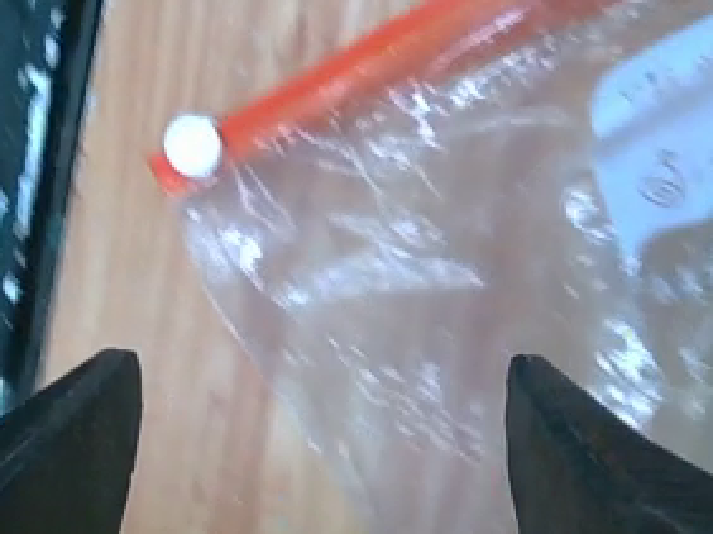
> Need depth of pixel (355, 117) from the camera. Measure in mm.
275 mm
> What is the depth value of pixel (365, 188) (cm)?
27.5 cm
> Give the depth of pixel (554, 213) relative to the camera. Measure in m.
0.268 m
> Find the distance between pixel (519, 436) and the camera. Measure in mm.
142 mm
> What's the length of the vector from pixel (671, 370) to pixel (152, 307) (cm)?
14.6 cm
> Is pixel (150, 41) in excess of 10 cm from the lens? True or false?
true
